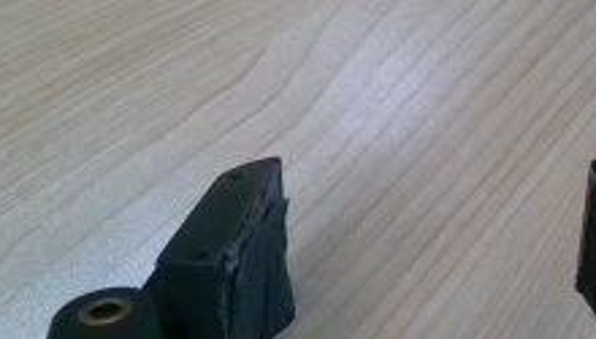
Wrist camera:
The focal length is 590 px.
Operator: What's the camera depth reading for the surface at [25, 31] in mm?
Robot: Depth: 153 mm.
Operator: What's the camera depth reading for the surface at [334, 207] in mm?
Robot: Depth: 144 mm.
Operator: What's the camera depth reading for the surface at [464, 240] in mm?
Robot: Depth: 145 mm.
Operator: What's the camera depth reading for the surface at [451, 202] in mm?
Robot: Depth: 149 mm.
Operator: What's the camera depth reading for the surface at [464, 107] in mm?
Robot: Depth: 163 mm.
